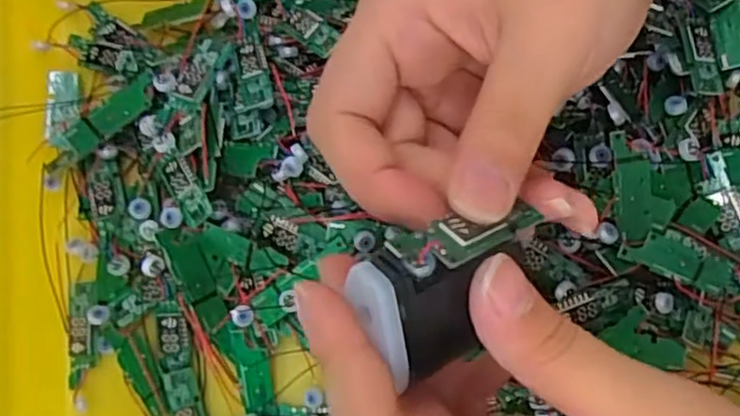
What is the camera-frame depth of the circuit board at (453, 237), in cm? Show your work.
Edges: (395, 256), (544, 218)
True size across the line of sight ≈ 3.5 cm
Apparent size = sqrt((544 - 395)^2 + (256 - 218)^2) = 154 px
Focal length ≈ 690 px
Distance = focal length * true size / apparent size = 690 * 3.5 / 154 = 15.7 cm
